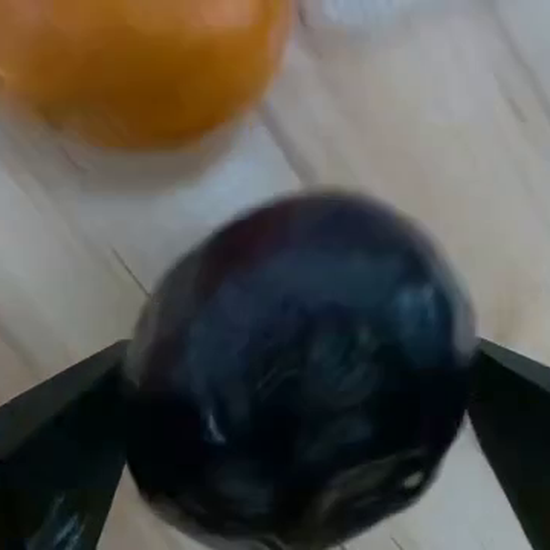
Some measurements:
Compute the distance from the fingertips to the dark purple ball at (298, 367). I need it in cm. 3.3
